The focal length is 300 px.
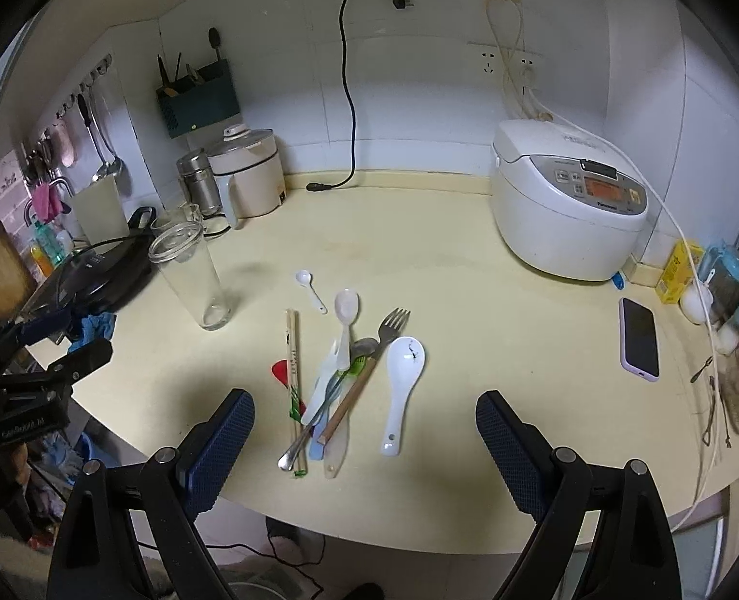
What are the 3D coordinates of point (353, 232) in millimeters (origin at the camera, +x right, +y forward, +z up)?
(-30, 560, 129)

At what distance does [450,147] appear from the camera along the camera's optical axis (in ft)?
1.980

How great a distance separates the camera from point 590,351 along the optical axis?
320mm

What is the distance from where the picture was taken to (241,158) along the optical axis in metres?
0.547

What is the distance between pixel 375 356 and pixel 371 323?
5.7cm

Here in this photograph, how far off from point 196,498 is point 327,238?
20.82 inches

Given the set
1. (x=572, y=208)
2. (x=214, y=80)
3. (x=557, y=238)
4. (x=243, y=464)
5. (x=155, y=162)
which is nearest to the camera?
(x=243, y=464)

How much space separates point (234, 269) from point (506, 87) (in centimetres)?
67.7

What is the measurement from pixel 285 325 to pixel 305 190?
1.551ft

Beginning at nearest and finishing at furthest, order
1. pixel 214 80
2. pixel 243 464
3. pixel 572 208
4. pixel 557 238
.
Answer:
pixel 243 464
pixel 572 208
pixel 557 238
pixel 214 80

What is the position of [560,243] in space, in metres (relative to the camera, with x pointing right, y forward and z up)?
(0.268, 0.352, 0.082)

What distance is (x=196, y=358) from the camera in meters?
0.372

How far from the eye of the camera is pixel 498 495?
0.218m

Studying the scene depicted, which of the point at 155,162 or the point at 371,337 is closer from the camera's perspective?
the point at 371,337

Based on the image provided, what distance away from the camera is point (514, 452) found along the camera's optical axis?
0.075 metres

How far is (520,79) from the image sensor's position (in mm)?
441

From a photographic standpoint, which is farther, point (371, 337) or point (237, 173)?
point (237, 173)

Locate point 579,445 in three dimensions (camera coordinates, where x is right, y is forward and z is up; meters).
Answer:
(0.232, 0.236, -0.155)

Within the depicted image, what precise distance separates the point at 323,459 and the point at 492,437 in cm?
22.3

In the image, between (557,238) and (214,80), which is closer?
(557,238)

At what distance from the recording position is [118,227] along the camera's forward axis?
49.5cm

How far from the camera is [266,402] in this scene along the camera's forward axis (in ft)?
1.043

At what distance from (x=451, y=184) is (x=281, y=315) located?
500 mm
